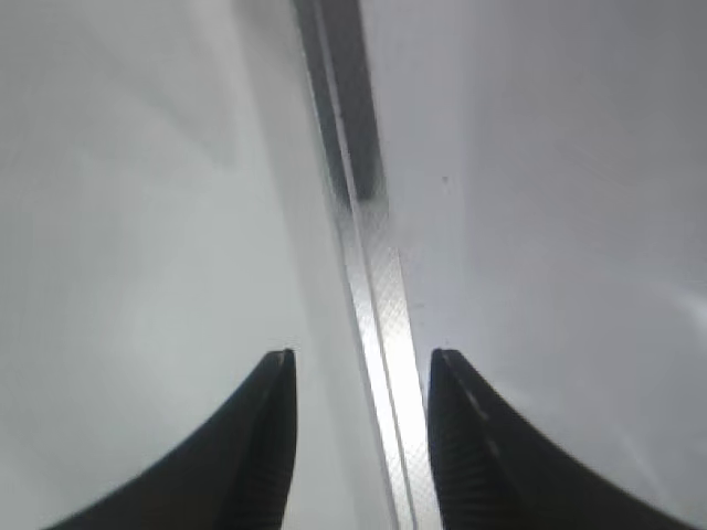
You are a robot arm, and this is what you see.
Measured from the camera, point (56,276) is 17.6 cm away.
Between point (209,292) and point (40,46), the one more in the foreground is point (40,46).
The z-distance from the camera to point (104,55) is 15.3 cm.
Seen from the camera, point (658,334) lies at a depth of 20.4 cm.
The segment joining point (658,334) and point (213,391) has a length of 16.5 cm.
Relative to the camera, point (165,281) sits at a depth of 17.9 cm.
